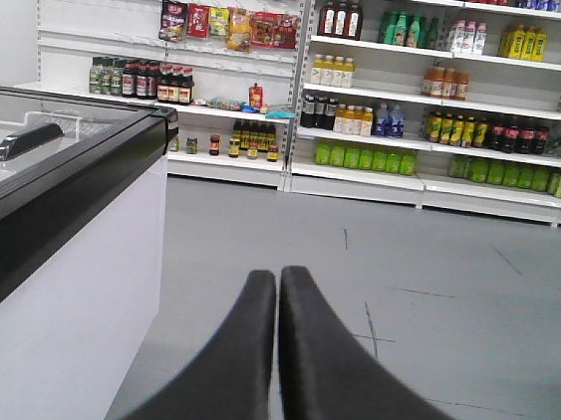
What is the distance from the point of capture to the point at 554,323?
2078 mm

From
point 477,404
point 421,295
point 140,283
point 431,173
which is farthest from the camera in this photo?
point 431,173

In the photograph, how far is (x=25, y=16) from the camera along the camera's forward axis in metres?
3.233

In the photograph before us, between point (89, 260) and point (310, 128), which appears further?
point (310, 128)

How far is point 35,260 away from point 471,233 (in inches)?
110.19

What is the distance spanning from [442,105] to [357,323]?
6.106 ft

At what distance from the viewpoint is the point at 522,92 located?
333.7 centimetres

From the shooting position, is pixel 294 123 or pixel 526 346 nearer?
pixel 526 346

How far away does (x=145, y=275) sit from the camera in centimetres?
106.9

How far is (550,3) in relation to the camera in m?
2.923

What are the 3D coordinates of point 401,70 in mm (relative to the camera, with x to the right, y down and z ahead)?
(822, -954, 3320)

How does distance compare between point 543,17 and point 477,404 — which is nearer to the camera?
point 477,404

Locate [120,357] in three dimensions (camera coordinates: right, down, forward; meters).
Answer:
(-0.298, 0.274, 0.941)

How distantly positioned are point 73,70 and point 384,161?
225.4 centimetres

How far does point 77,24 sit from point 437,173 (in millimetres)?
2711

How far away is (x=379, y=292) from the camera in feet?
6.999

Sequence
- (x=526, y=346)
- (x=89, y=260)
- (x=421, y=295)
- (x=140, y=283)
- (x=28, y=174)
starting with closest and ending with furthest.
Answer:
(x=28, y=174) → (x=89, y=260) → (x=140, y=283) → (x=526, y=346) → (x=421, y=295)

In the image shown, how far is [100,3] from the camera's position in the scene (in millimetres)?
3235

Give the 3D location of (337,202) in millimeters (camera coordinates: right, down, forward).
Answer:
(365, -48, 3168)

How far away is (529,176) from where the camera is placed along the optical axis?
338.5 cm

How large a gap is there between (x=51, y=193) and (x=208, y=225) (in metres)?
2.029

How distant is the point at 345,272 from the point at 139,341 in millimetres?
1333

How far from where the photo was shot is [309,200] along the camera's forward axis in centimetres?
314.5
